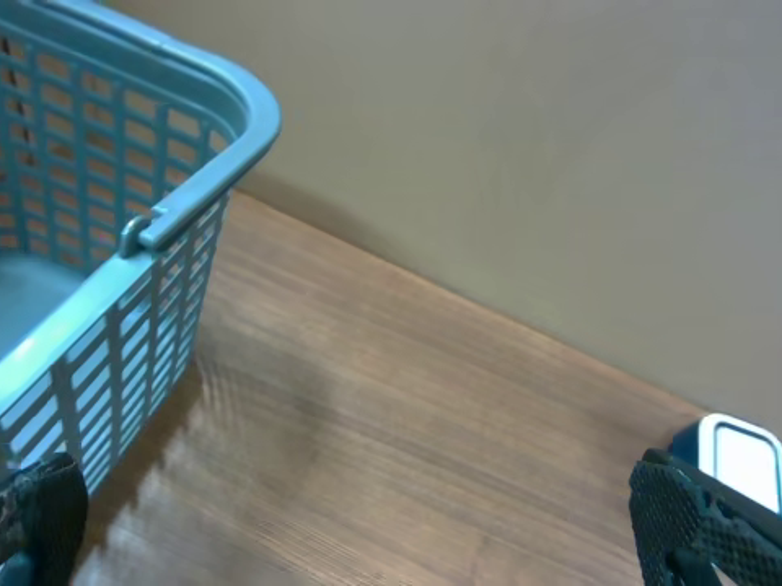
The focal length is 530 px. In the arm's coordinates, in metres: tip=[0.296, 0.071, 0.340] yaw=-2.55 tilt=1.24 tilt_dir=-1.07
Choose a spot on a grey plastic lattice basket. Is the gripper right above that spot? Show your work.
Grey plastic lattice basket: at (54, 135)
Spot straight below the gripper: below the picture
Offset right in the picture ≈ -0.203 m
Offset up in the picture ≈ 0.332 m
Picture right, in the arm's axes = (cos(yaw), sin(yaw)) = (cos(-2.55), sin(-2.55)) = (-0.830, -0.558)
Picture up, in the arm's axes = (-sin(yaw), cos(yaw)) = (0.558, -0.830)
Move = offset right × picture right + offset up × picture up = -0.203 × (-0.830, -0.558) + 0.332 × (0.558, -0.830) = (0.354, -0.162) m
New position = tip + move = (0.296, 0.071) + (0.354, -0.162) = (0.650, -0.091) m
Distance to move = √(0.354² + (-0.162)²) = 0.389 m
Lined up (within 0.02 m)? 0.389 ≥ 0.02, so no
